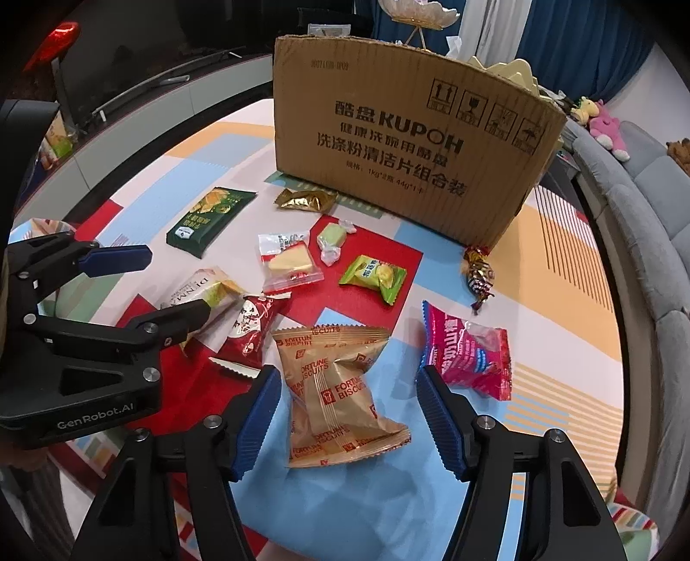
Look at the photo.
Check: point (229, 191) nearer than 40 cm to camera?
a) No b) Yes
b)
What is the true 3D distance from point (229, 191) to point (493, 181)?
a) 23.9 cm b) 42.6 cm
a)
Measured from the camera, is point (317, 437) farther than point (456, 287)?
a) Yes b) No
b)
